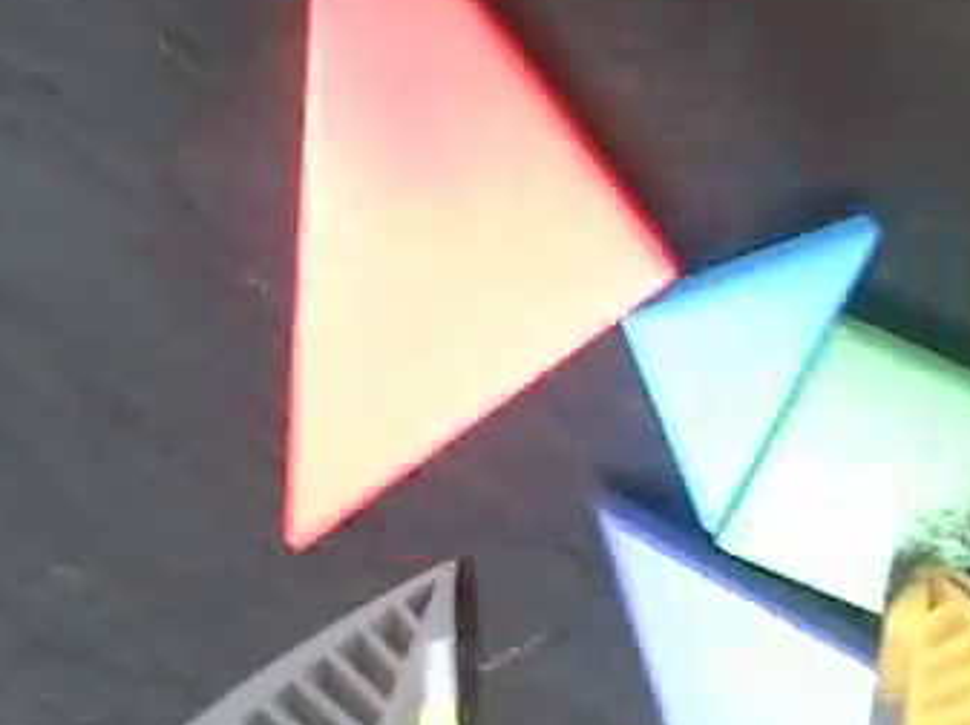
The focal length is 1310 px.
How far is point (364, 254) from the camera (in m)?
0.172
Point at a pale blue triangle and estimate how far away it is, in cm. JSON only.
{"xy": [726, 666], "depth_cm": 18.4}
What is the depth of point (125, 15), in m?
0.176
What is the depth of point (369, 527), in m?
0.192
